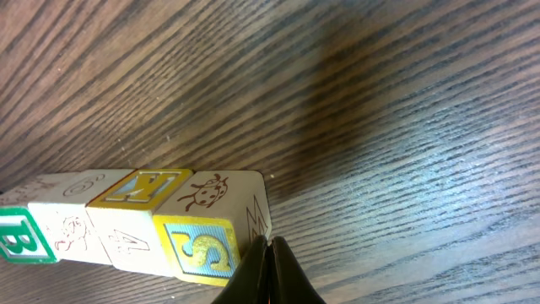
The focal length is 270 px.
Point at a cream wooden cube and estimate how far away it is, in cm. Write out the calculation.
Position in the image: (56, 208)
Opposite edges: (63, 259), (84, 171)
Span in pixels = sqrt((84 - 63)^2 + (259 - 171)^2) = 90 px
Actual span ≈ 3.8 cm
Depth = focal length * actual span / span in pixels = 270 * 3.8 / 90 = 11.4 cm
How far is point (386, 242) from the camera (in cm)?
10.6
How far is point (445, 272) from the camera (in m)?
0.105
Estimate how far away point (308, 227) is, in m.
0.113
